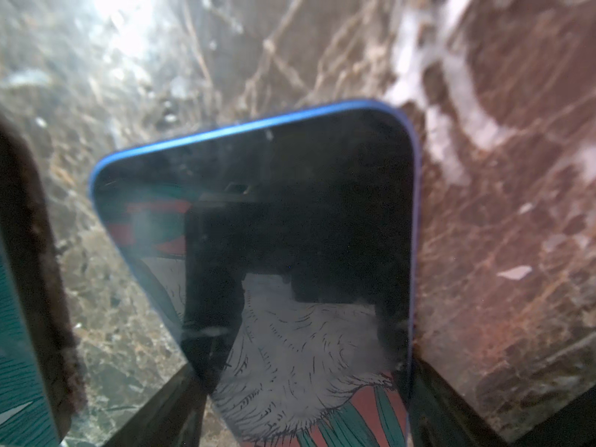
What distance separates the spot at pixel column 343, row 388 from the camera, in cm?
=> 8.8 cm
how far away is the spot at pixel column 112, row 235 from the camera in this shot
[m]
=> 0.068 m
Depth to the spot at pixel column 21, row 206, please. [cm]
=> 6.6 cm
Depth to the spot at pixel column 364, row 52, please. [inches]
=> 1.9 in
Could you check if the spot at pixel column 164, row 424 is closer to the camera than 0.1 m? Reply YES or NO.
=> YES
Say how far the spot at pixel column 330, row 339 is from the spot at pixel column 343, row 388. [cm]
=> 2.4 cm
